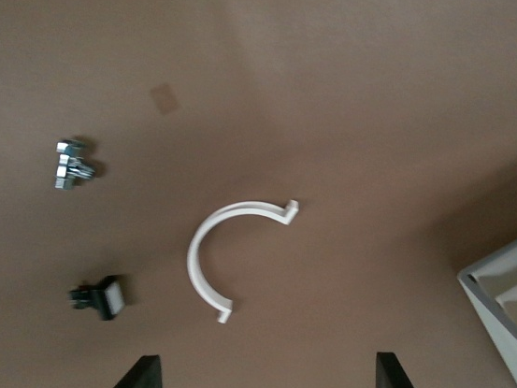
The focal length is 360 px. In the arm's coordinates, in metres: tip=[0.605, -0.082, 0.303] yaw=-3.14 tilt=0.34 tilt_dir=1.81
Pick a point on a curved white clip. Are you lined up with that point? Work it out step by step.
Curved white clip: at (250, 208)
Where the gripper would land: (263, 173)
Gap right in the image ≈ -0.019 m
Gap up in the image ≈ -0.042 m
Image right, in the arm's axes = (cos(yaw), sin(yaw)) = (cos(-3.14), sin(-3.14)) = (-1.000, -0.002)
Image up, in the arm's axes = (-sin(yaw), cos(yaw)) = (0.002, -1.000)
Move = gap right × image right + gap up × image up = -0.019 × (-1.000, -0.002) + (-0.042) × (0.002, -1.000) = (0.019, 0.042) m
New position = tip + move = (0.605, -0.082) + (0.019, 0.042) = (0.624, -0.040) m
Distance to move = √(0.019² + 0.042²) = 0.046 m
Lined up (within 0.02 m)? 0.046 ≥ 0.02, so no
